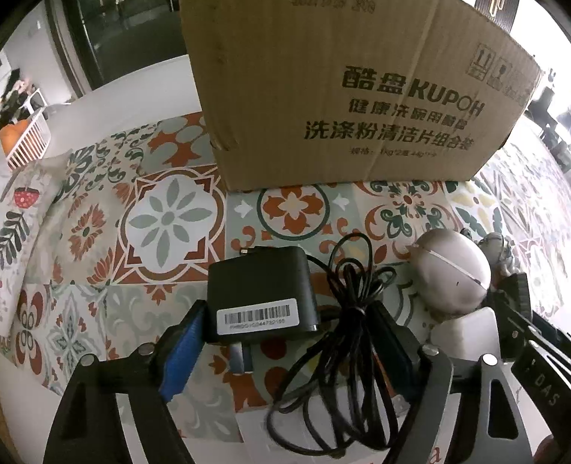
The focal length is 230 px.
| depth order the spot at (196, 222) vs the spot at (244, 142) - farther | the spot at (196, 222) |
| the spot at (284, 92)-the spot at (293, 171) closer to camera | the spot at (284, 92) |
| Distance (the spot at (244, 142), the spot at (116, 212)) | 132 millimeters |
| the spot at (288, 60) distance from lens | 78 millimeters |
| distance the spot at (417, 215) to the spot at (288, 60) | 142 millimeters |
